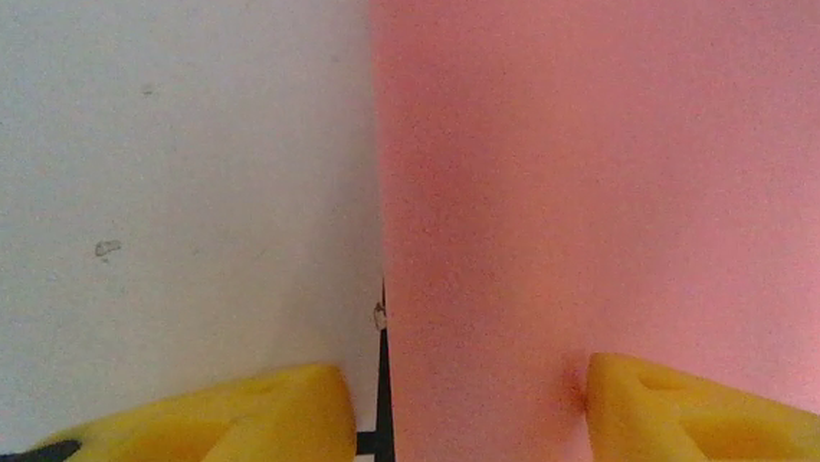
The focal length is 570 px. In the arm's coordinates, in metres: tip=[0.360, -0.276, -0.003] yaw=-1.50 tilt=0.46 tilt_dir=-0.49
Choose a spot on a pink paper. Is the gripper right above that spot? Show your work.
Pink paper: at (616, 6)
Spot straight below the gripper: (454, 379)
Error right in the picture ≈ 0.021 m
Error up in the picture ≈ 0.059 m
Picture right, in the arm's axes = (cos(yaw), sin(yaw)) = (cos(-1.50), sin(-1.50)) = (0.071, -0.997)
Picture up, in the arm's axes = (-sin(yaw), cos(yaw)) = (0.997, 0.071)
Move = error right · picture right + error up · picture up = 0.021 · (0.071, -0.997) + 0.059 · (0.997, 0.071) = (0.060, -0.017) m
Target = tip + move = (0.360, -0.276) + (0.060, -0.017) = (0.420, -0.293) m
Distance to move = √(0.060² + (-0.017)²) = 0.062 m
Lined up (within 0.02 m)? 0.062 ≥ 0.02, so no
